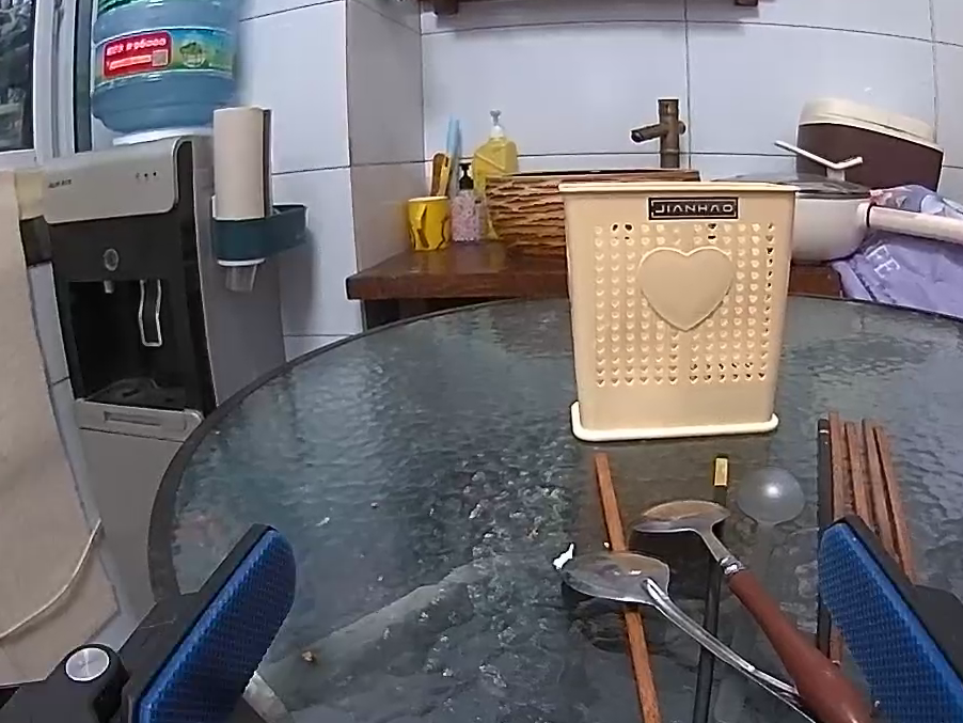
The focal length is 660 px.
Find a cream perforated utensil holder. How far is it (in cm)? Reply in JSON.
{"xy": [681, 324], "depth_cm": 38.5}
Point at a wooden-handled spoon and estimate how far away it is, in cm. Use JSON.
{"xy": [775, 622], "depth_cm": 21.0}
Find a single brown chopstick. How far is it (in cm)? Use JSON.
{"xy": [635, 644], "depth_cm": 22.1}
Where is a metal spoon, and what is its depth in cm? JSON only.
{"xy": [615, 572], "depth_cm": 25.3}
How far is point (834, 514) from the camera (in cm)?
29.7
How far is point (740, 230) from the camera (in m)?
0.368
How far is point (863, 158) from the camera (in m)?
1.094
